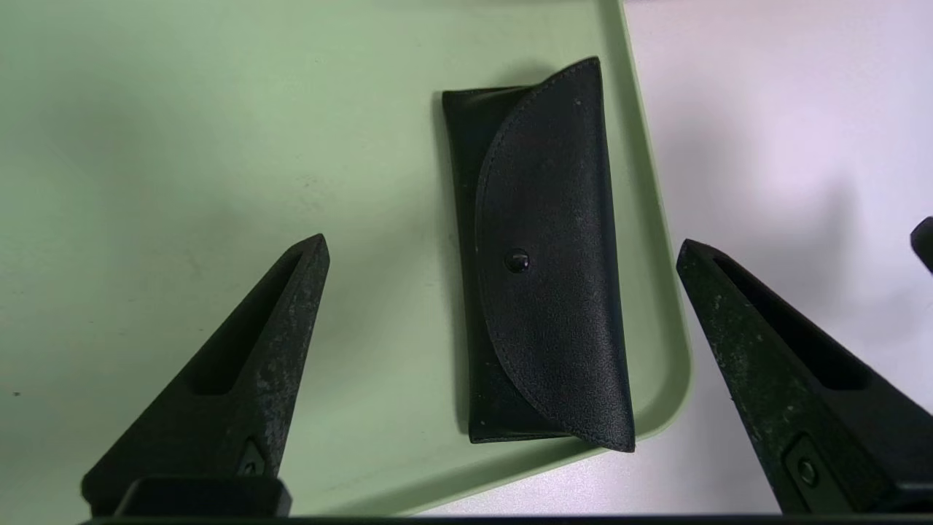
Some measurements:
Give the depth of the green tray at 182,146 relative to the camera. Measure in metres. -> 0.201m
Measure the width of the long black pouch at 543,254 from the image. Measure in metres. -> 0.067m
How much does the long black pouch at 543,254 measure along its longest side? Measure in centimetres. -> 15.4cm
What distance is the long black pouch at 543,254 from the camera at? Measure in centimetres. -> 19.9cm
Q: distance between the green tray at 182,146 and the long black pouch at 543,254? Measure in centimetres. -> 16.2cm
